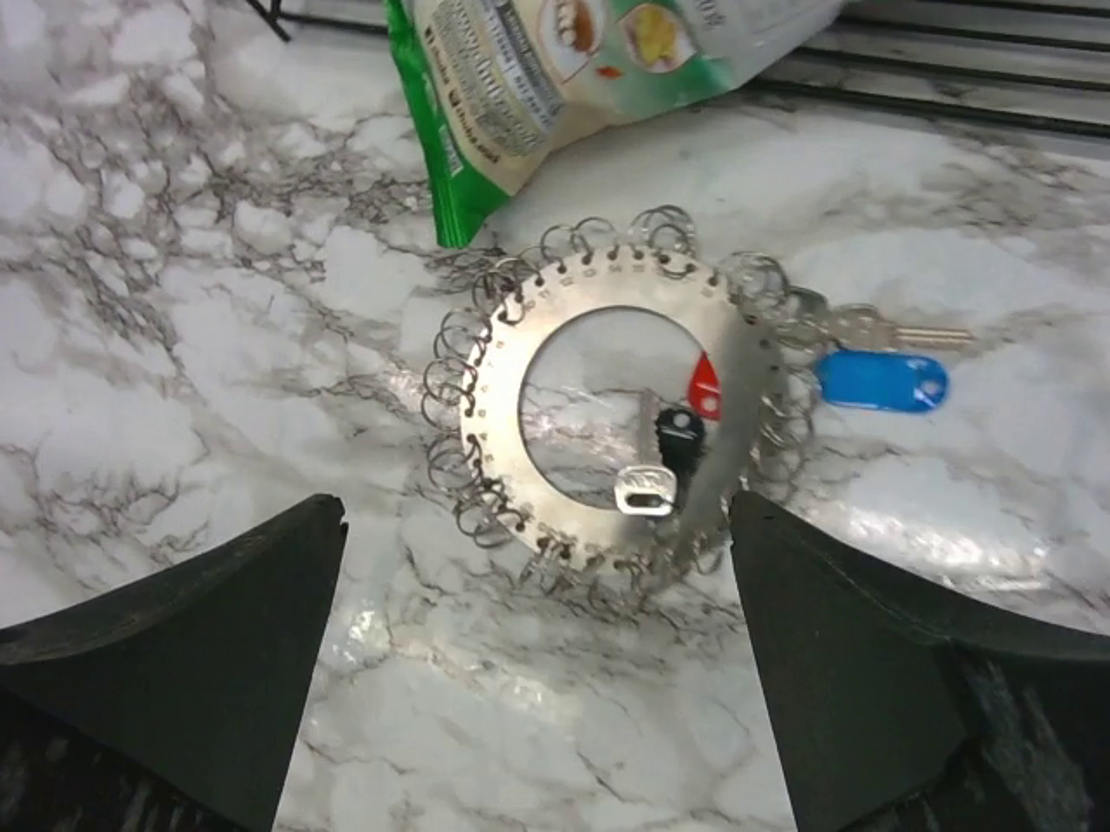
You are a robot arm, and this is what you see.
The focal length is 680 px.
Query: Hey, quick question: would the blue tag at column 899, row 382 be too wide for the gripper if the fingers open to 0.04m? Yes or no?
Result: No.
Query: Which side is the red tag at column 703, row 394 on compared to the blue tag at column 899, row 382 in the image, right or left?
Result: left
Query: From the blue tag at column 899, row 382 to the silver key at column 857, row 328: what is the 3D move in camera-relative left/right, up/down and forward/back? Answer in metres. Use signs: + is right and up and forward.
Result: (-0.011, 0.022, 0.012)
